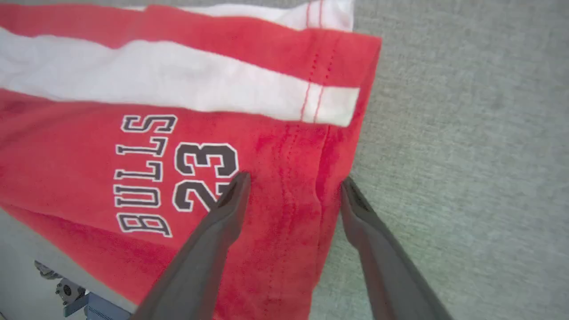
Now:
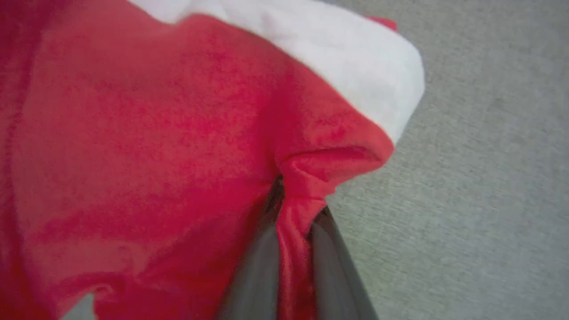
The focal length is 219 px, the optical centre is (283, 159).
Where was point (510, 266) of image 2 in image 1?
out of view
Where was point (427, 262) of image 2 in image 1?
[467, 237]
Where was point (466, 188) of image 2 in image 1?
[519, 143]
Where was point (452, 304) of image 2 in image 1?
[505, 287]
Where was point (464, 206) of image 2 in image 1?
[517, 166]
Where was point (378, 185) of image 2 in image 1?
[395, 149]
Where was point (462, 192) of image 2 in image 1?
[512, 148]
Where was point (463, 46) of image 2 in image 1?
out of view
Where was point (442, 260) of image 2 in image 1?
[487, 234]
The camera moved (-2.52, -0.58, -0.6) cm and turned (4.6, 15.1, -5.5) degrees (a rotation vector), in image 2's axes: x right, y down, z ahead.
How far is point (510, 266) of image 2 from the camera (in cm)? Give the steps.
Match in image 1: out of view, so can't triangulate
Estimated depth: about 10.9 cm
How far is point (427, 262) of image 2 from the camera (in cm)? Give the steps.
Match in image 1: (467, 237)
Lens distortion: too large to triangulate
Estimated depth: about 10.9 cm
